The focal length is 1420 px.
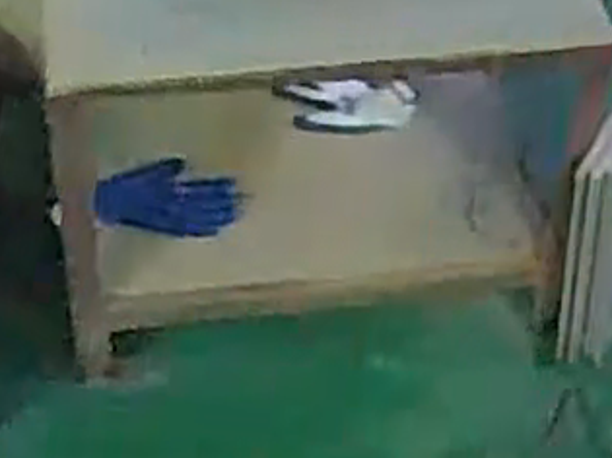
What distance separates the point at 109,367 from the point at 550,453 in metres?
0.578

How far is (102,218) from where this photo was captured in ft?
5.910

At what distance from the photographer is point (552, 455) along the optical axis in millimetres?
1838

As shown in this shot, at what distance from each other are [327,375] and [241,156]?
0.303 m

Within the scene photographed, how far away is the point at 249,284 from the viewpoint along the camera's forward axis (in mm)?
1767

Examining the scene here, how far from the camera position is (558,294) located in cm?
182.8

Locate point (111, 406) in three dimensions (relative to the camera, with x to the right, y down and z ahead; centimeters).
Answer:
(-24.6, 22.7, 185.2)

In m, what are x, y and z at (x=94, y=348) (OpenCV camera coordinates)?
(-0.263, 0.149, 1.812)

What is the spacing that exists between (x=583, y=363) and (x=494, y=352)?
0.411 feet

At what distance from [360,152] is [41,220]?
411mm

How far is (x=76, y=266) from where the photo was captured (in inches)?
71.42

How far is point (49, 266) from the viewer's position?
181.3cm

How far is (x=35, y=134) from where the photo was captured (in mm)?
1786

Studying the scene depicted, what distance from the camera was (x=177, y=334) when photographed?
183.4 cm

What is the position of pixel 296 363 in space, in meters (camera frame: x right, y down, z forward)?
(-0.012, 0.173, 1.842)

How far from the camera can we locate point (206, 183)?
5.978 feet

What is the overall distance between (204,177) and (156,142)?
2.95 inches

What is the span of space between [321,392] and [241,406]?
104 millimetres
